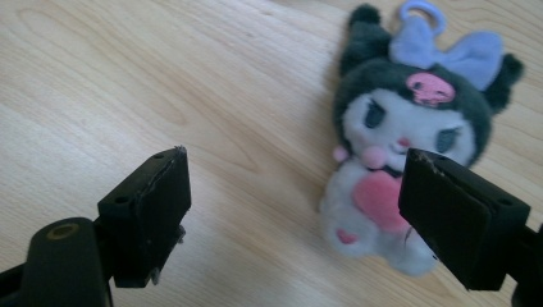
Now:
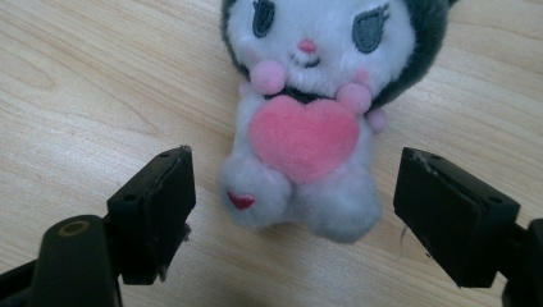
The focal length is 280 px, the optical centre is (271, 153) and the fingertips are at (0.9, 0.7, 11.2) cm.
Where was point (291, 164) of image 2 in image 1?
[387, 219]
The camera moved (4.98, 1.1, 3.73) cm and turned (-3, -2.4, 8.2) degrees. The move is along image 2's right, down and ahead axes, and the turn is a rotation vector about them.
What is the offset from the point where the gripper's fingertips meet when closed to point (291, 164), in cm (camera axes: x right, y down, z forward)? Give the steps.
In image 1: (387, 219)
Lens distortion: small
Corrected for the turn = (387, 219) rotated by (3, 2.4, -8.2) degrees = (407, 187)
Disparity in x = 407 - 291 = 116 px
Pixels from centre = 407 - 271 = 136 px
Depth = (focal length * move right - pixels from centre * move ahead) / disparity = (280 * 4.98 - 136 * 3.73) / 116 = (1394.4 - 507.28) / 116 = 887.12 / 116 = 7.6 cm
Right of the camera = (x - centre x) * depth / focal length = (291 - 271) * 7.6 / 280 = 0.5 cm
Down from the camera = (y - centre y) * depth / focal length = (164 - 153) * 7.6 / 280 = 0.3 cm
From the fingertips = (right, down, depth) - fingertips = (0.5, 0.3, 7.6) - (0.9, 0.7, 11.2) = (-0.4, -0.4, -3.6) cm
Would the fingertips close on that exact spot? maybe
